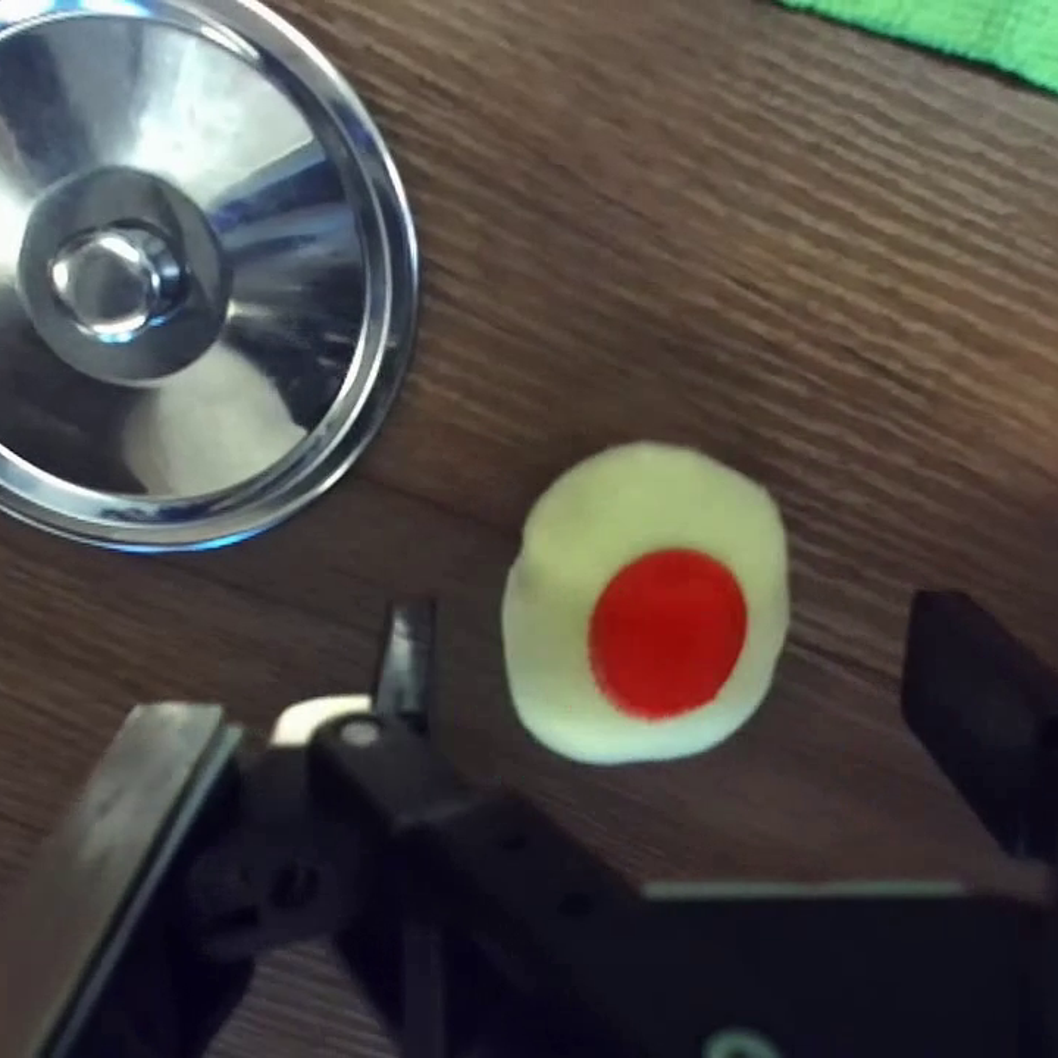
[request] To grasp the ball at pixel column 644, row 603, what opening width is needed?
[reply] 5 centimeters
